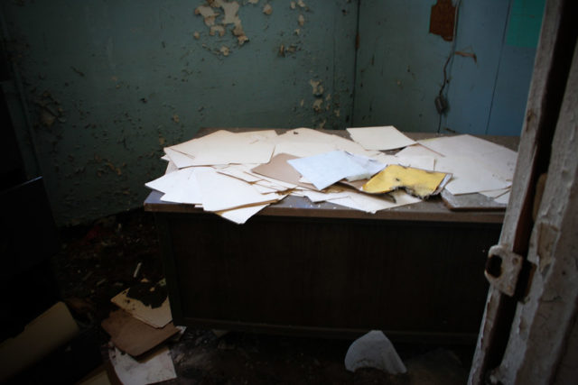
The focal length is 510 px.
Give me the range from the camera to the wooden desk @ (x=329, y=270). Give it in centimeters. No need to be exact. 182
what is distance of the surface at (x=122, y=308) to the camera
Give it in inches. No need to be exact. 90
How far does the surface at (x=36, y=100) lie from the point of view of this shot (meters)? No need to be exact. 2.52
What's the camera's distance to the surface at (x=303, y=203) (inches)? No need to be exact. 67
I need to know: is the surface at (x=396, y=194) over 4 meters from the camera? no
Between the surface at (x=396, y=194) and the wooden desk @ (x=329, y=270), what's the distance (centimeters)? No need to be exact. 36
